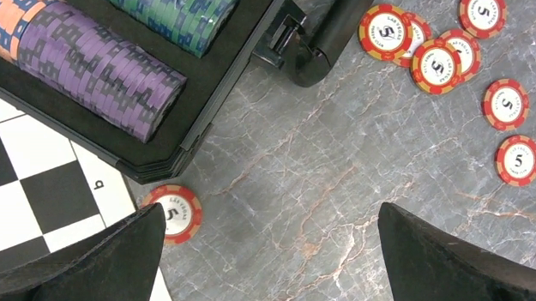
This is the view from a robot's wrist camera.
Can you confirm the red chip seen at (177,213) lies to the right of the end effector? (Y/N)

N.

How far is it, along the gripper's heading, from the fingertips to the red chip seen at (177,213)?

5.2 cm.

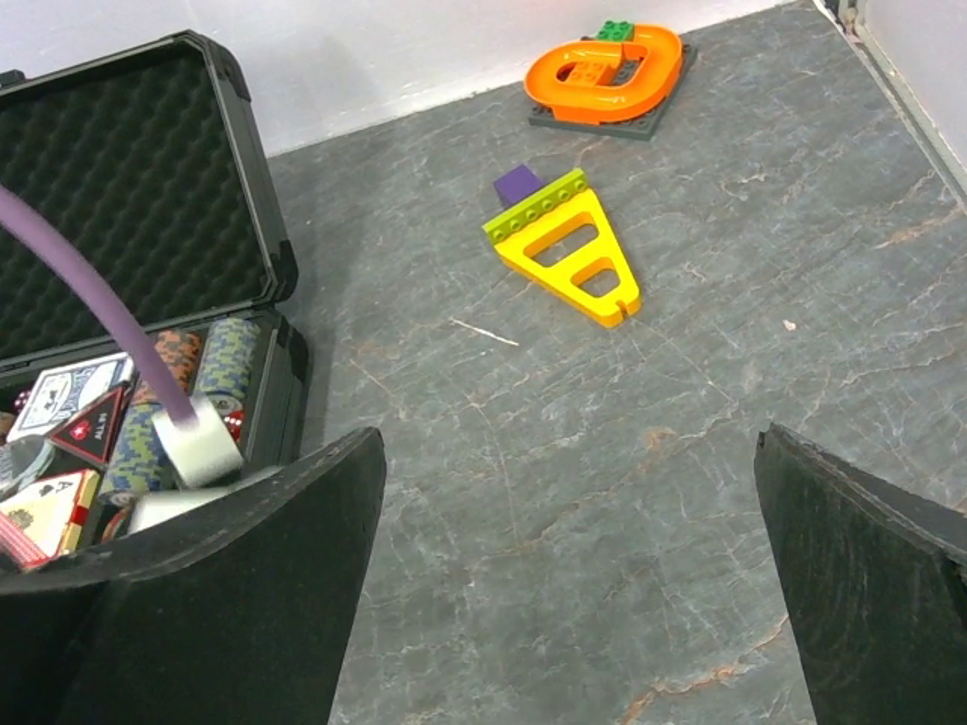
How far is it, along the gripper's heading, from the fingertips to the yellow toy seen at (565,249)?

33.3 cm.

